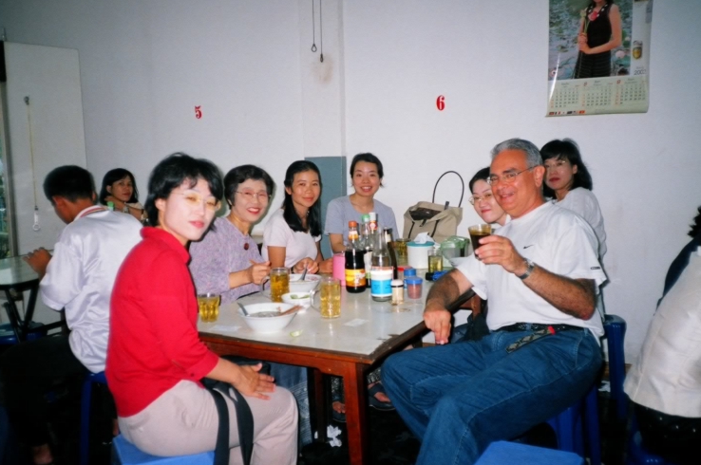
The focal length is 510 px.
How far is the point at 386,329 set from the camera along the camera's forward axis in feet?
6.40

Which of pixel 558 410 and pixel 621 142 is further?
pixel 621 142

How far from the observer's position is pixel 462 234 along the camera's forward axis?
417 cm

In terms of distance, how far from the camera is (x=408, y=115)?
4.23 metres

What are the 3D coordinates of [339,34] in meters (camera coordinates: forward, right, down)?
(4.27, -0.09, -1.67)

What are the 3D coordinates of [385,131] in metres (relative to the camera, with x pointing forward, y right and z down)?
(4.32, 0.30, -0.86)

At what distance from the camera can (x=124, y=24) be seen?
207 inches

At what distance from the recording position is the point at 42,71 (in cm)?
505

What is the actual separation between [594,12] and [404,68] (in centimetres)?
142

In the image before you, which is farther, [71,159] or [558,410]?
[71,159]

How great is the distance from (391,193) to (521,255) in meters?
2.35

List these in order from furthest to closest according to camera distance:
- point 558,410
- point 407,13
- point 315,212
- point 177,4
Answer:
point 177,4 > point 407,13 > point 315,212 > point 558,410

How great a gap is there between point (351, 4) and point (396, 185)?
1.58 metres

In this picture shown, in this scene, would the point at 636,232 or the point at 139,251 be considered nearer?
the point at 139,251

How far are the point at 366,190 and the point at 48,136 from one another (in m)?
3.49

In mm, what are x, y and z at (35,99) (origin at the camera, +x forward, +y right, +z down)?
(4938, -3097, -1313)

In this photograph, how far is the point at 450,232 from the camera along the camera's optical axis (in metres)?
3.84

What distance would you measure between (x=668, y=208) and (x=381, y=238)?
212 cm

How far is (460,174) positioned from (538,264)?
2132 mm

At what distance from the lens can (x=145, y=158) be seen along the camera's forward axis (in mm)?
5384

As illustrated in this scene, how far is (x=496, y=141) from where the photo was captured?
3959 mm

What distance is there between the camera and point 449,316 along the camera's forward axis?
2054 millimetres

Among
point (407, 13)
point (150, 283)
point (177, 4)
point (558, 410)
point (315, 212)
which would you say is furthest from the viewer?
point (177, 4)
